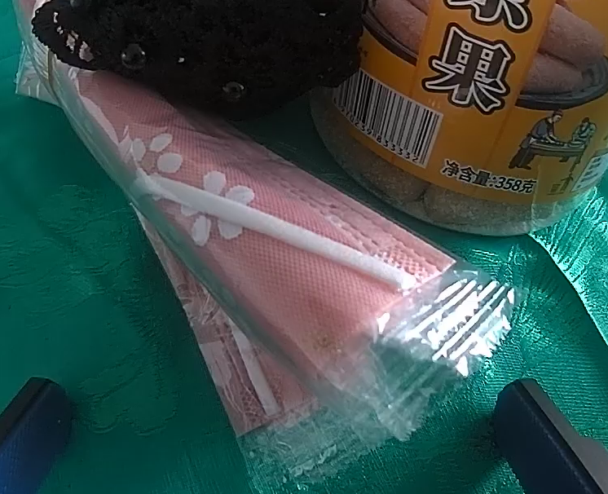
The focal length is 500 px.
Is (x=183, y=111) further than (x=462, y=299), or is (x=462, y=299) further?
(x=183, y=111)

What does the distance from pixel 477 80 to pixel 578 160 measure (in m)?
0.037

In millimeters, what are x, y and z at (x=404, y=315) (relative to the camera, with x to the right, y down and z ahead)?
(14, 9, 68)

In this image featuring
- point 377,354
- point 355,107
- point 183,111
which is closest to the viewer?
point 377,354

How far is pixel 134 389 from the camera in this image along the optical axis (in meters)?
0.110

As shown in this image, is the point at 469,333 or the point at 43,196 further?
the point at 43,196

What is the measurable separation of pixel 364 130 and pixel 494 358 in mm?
67

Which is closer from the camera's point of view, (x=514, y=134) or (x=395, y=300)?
(x=395, y=300)

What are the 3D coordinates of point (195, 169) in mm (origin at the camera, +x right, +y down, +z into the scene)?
(-18, -13, 82)

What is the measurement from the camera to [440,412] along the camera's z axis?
0.109 meters

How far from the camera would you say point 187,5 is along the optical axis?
0.295 ft

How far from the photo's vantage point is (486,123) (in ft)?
0.351

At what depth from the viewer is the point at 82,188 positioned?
5.67 inches

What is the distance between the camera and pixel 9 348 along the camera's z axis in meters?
0.112

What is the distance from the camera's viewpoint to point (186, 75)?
0.094 metres

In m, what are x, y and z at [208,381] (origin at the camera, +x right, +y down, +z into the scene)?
(-0.022, 0.031, 0.112)

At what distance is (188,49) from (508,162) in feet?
0.254

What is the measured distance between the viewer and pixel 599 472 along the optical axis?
0.070m

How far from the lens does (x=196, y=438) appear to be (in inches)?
4.08

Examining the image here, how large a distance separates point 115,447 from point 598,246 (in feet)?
0.477

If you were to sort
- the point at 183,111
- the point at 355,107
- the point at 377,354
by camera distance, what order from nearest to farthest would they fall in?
the point at 377,354, the point at 183,111, the point at 355,107

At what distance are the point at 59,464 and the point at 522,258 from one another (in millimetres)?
131

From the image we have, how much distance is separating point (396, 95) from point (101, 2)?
2.72 inches
